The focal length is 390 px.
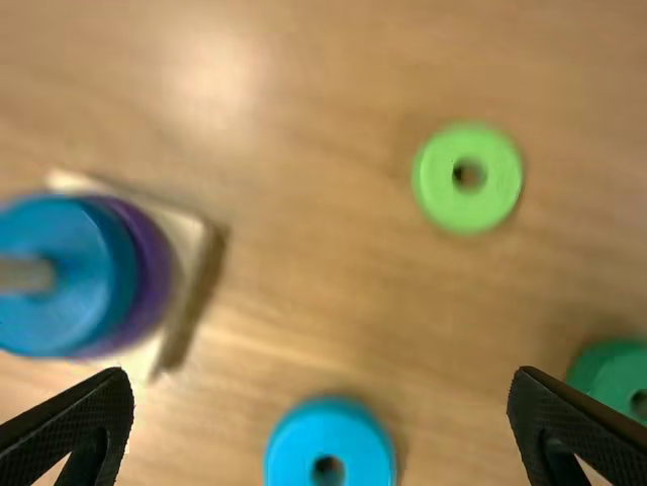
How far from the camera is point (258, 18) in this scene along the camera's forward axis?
0.714 ft

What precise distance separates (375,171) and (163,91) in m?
0.126

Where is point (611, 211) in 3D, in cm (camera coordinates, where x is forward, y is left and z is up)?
(20.0, -15.2, 1.7)

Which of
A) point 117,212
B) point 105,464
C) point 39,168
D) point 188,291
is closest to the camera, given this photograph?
point 105,464

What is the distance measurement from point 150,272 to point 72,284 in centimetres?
3.0

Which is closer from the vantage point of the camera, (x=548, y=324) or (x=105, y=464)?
(x=105, y=464)

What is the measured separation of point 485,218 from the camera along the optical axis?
18.4 cm

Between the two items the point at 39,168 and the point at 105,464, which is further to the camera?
the point at 39,168

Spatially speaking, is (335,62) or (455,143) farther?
(335,62)

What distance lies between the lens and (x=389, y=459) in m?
0.180

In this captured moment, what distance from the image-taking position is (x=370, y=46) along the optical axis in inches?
8.39

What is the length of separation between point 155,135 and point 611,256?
25.0cm

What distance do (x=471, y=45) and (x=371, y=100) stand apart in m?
0.062

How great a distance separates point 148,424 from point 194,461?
1.22 inches

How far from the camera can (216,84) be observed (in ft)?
0.710

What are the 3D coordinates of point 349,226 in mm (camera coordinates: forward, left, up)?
(207, -17, 10)

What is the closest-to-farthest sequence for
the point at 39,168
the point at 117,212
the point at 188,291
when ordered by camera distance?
the point at 117,212 → the point at 188,291 → the point at 39,168

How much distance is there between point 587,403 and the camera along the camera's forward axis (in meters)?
0.070

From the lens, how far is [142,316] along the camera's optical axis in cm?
17.1

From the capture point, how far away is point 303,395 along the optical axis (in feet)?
0.663

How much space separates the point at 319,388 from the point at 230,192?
11.3 cm

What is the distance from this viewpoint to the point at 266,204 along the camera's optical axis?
0.210 meters

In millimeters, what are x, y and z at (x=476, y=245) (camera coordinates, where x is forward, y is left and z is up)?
(203, -83, 0)
